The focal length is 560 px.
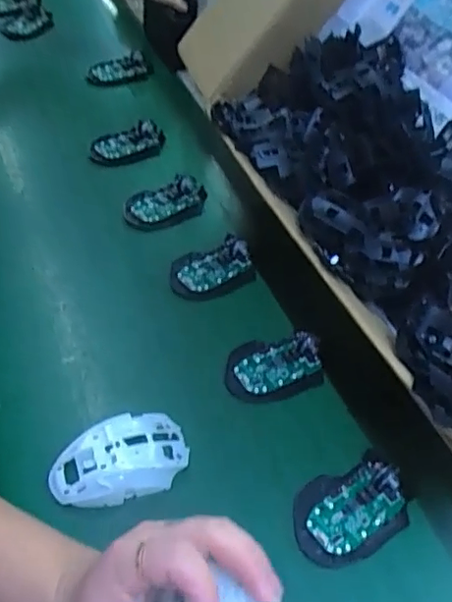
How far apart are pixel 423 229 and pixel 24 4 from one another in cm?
92.0

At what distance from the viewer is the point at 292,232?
546 millimetres

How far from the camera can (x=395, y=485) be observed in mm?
480

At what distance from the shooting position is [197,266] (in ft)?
2.160

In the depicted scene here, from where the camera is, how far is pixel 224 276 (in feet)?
2.158

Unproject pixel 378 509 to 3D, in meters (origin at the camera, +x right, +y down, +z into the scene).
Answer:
(0.133, 0.181, 0.472)

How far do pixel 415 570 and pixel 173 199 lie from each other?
511mm

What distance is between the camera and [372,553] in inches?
17.95

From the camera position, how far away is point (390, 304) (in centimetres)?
50.2

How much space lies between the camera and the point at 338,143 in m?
0.590

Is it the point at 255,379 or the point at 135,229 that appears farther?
the point at 135,229

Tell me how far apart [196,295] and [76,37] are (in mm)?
724

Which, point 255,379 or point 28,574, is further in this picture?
point 255,379

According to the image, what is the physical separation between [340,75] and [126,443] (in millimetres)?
432

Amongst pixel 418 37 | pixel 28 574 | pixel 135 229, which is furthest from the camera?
pixel 135 229

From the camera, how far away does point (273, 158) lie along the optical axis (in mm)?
593

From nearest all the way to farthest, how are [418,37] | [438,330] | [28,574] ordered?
[28,574] → [438,330] → [418,37]

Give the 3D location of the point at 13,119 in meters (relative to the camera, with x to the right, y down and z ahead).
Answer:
(-0.365, -0.312, 0.992)

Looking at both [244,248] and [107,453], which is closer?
[107,453]

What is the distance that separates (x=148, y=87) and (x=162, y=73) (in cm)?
6.6

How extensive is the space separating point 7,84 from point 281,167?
0.672 m

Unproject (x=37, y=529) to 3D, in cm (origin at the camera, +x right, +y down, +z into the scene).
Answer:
(-13.1, 16.0, 38.7)

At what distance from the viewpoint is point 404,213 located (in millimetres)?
531
